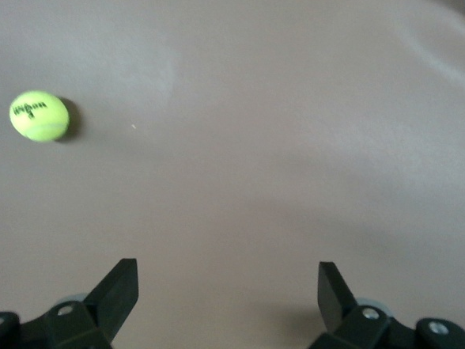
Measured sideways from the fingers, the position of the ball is 26.8 centimeters left.
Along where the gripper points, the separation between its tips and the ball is 24.9 centimeters.
